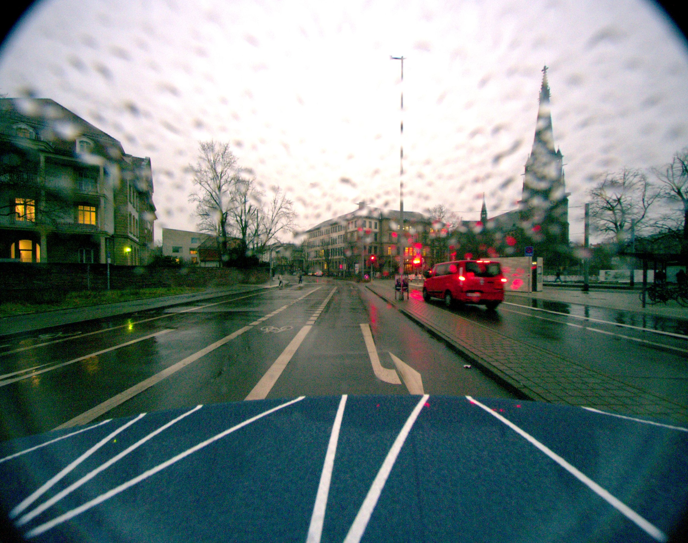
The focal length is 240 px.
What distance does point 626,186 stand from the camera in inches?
1637

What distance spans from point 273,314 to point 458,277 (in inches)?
298

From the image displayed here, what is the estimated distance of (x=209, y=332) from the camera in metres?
7.24

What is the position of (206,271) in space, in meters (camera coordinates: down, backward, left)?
(-0.29, -28.06, 16.17)

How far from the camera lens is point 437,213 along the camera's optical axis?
65344mm

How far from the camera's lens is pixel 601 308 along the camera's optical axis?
1118cm

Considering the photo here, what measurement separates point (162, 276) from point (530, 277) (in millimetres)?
31644

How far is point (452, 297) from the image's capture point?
9611 mm

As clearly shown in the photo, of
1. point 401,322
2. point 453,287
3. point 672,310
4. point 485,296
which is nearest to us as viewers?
point 401,322

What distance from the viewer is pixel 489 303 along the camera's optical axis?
8.62 m

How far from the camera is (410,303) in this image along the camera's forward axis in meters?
11.8

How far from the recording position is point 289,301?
1453 centimetres

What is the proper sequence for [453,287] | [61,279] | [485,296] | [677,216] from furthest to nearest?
1. [677,216]
2. [61,279]
3. [453,287]
4. [485,296]

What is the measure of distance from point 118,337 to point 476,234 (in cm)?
7841

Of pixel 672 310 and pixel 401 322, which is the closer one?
pixel 401 322

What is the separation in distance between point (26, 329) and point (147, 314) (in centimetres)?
349

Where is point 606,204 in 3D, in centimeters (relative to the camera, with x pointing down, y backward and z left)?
(-1263, -4358, -4706)

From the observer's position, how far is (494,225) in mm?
67201

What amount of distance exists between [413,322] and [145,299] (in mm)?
15886

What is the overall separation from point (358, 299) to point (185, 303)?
977cm

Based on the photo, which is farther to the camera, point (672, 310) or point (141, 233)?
point (141, 233)

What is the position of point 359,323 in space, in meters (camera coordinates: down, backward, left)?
(1.63, -8.04, -0.46)

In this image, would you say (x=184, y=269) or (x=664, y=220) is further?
(x=664, y=220)
